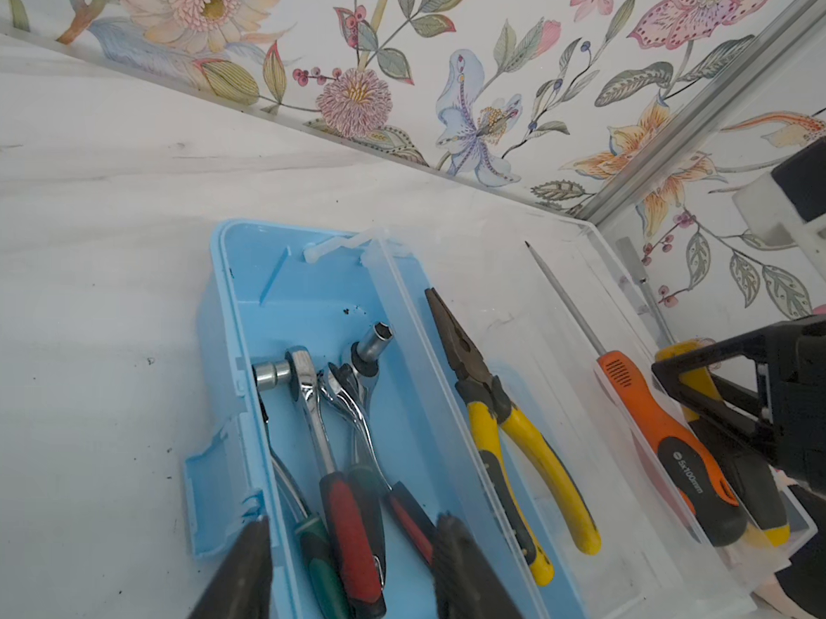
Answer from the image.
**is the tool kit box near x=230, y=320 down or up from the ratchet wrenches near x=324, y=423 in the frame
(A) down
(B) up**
(B)

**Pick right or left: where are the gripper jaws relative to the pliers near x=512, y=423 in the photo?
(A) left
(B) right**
(A)

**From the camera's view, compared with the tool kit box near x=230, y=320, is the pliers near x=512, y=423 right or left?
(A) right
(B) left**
(A)

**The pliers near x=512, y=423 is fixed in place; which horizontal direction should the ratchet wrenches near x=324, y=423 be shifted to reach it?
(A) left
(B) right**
(B)

